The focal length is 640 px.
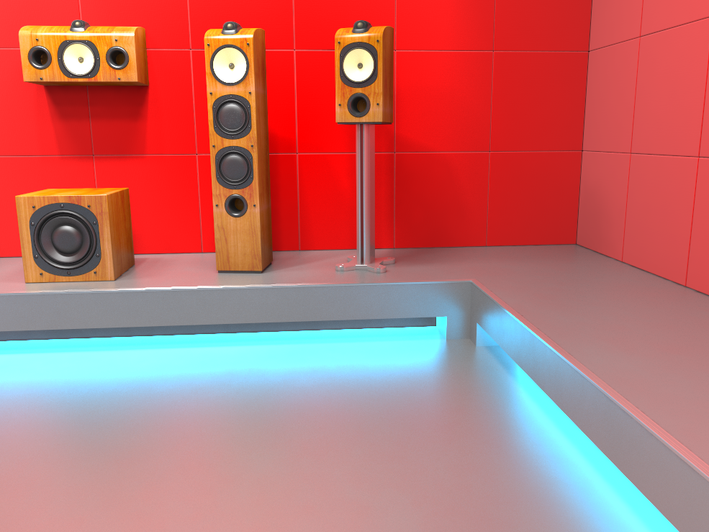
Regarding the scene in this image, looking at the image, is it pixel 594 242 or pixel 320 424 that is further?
pixel 594 242

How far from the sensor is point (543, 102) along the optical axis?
330 centimetres

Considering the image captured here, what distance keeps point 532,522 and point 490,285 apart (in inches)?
49.1

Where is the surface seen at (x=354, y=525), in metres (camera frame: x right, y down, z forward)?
(0.00, 0.57, 1.40)

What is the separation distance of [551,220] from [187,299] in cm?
197

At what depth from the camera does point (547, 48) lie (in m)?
3.24

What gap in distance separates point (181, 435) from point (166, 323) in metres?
0.80

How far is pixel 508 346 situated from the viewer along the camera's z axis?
2.18m

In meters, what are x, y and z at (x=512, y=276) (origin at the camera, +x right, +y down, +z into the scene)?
(0.67, 0.04, 2.71)

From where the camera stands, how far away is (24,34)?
281 centimetres

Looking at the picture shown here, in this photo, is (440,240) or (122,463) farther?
(440,240)

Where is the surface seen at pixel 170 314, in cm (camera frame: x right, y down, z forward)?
(-73, 19, 254)

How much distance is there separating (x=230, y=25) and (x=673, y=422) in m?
2.17

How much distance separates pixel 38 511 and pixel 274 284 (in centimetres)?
127

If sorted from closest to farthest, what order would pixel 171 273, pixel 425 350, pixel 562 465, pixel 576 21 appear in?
pixel 562 465, pixel 425 350, pixel 171 273, pixel 576 21

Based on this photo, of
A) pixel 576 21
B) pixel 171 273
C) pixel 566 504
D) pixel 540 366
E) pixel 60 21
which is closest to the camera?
pixel 566 504

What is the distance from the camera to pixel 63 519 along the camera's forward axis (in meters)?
1.43

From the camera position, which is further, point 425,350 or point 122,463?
point 425,350

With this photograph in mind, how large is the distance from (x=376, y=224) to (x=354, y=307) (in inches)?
33.2

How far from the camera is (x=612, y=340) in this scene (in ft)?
6.10

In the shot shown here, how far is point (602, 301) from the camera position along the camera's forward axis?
2.28m

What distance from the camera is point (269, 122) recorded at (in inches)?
126

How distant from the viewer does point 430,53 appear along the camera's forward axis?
320cm
